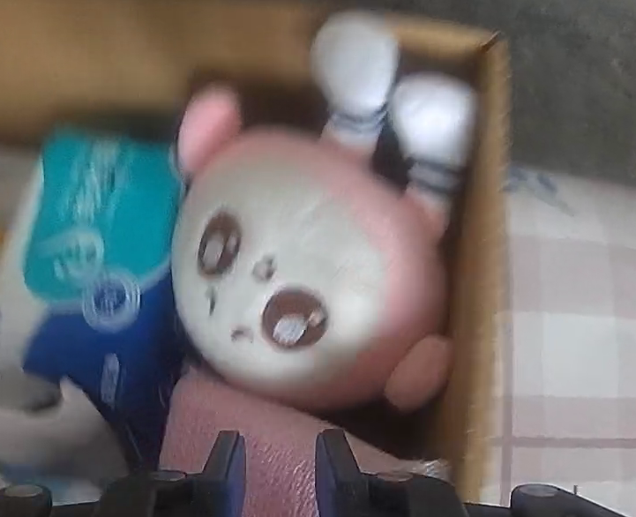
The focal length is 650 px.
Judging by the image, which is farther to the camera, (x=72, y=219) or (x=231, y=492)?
(x=72, y=219)

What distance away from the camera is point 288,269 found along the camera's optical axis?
0.177m

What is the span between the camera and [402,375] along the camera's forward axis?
0.593 feet

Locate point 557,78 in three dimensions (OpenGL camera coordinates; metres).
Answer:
(0.344, 0.259, -0.881)

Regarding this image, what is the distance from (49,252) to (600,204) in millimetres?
232

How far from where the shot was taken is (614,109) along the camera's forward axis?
862 mm

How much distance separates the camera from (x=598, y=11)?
95.4cm

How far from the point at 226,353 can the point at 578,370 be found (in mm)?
149

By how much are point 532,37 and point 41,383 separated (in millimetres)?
905

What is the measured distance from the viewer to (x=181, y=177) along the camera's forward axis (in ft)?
0.698

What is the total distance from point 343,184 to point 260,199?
0.023 metres

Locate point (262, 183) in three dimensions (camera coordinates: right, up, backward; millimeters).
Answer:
(-16, 21, -185)

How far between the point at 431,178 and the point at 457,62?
0.038 metres

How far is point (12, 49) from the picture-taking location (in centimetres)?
24.0

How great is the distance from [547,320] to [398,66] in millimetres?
128

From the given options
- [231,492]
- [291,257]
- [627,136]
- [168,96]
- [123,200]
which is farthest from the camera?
[627,136]

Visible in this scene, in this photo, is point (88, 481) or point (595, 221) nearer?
point (88, 481)

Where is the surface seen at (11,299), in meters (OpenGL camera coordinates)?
(-0.098, -0.013, -0.197)

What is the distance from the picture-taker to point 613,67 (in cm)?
90.0

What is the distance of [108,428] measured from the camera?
193 millimetres

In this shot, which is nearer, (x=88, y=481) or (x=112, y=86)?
(x=88, y=481)

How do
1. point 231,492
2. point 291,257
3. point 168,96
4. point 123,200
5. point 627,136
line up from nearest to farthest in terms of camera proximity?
point 231,492 < point 291,257 < point 123,200 < point 168,96 < point 627,136

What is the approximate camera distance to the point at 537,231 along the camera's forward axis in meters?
0.279
